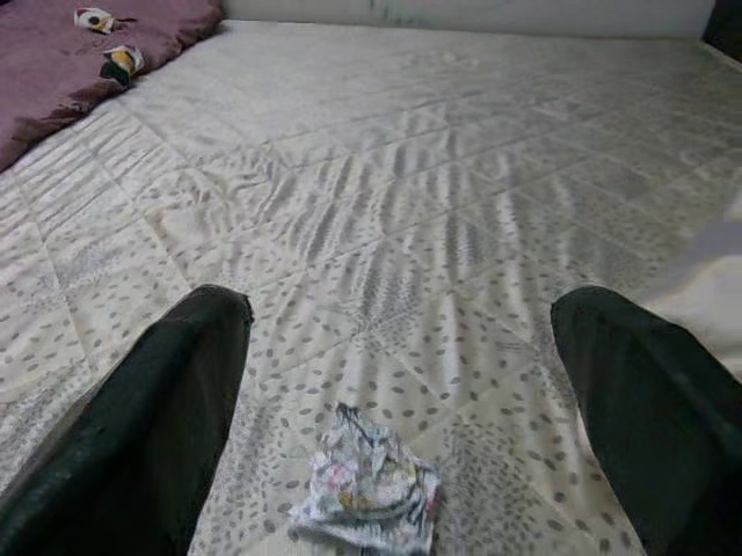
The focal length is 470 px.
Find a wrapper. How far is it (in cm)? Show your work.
Location: (369, 492)
Edge pixels: (312, 467), (435, 502)
Size in pixels = √((435 − 312)² + (502 − 467)²) = 128 px
True size ≈ 7.5 cm
Depth = focal length × true size ÷ size in pixels = 470 × 7.5 ÷ 128 = 27.5 cm
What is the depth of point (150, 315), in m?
0.399
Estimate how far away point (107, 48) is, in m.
0.931
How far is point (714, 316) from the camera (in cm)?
26.1
